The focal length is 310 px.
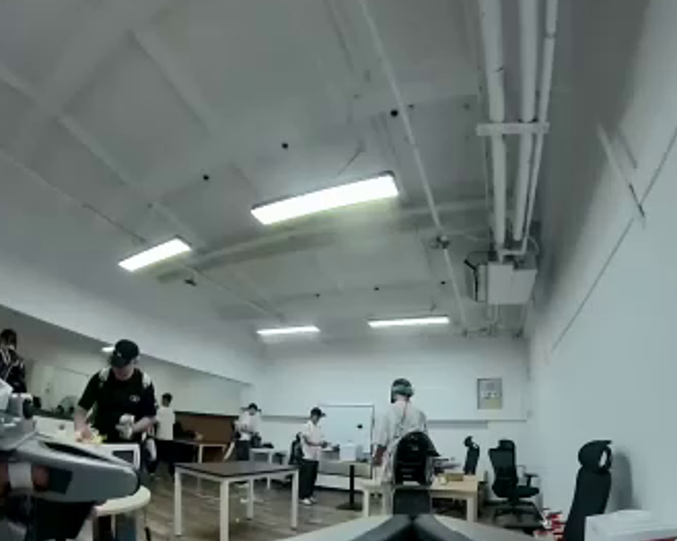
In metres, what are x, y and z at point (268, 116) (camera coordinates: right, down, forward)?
(-0.684, -1.468, 3.020)

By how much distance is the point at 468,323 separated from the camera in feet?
17.33

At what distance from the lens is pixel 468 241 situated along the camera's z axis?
361.9 cm

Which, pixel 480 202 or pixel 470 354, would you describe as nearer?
pixel 480 202

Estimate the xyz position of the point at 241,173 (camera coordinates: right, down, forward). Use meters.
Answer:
(-1.103, -1.116, 3.689)

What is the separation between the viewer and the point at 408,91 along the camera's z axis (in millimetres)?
2454

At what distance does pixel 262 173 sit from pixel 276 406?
5047 mm

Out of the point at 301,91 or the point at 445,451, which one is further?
the point at 445,451

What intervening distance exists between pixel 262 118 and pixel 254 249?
2.03m

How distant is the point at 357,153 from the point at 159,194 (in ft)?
8.75

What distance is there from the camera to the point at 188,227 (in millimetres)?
4621

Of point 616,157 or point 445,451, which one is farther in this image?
point 445,451

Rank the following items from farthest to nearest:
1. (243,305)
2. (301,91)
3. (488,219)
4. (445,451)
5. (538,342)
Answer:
(243,305)
(445,451)
(538,342)
(488,219)
(301,91)

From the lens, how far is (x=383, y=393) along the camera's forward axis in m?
5.72

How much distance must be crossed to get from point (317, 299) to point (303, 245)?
1.83 m

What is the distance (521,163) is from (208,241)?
4.38 m

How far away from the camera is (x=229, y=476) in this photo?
101.41 inches

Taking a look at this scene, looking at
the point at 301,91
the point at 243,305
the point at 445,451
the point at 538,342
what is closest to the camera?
the point at 301,91

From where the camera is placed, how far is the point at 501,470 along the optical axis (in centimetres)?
347.0

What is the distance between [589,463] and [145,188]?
5250 millimetres

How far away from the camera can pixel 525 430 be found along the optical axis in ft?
14.16

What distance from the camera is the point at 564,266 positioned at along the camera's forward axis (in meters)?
2.48

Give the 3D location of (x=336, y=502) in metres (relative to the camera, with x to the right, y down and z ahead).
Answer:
(-0.212, 3.936, 4.406)
